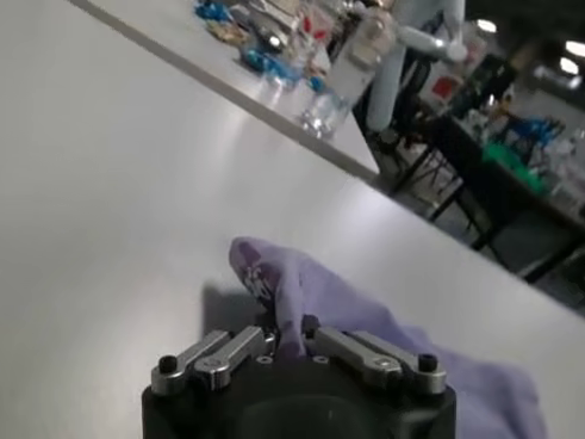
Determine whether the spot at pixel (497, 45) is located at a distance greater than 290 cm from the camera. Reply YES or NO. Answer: YES
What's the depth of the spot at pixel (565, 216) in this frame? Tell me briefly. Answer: I'd estimate 229 cm.
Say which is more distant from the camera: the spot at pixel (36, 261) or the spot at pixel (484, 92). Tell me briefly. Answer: That would be the spot at pixel (484, 92).
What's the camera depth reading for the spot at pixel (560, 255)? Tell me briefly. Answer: Maybe 246 cm.
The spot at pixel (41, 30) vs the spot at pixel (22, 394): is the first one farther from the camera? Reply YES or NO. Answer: YES
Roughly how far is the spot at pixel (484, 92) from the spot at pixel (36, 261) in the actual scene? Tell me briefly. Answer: About 624 cm.
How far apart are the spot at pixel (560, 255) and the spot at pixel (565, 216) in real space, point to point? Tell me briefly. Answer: Roughly 30 cm.
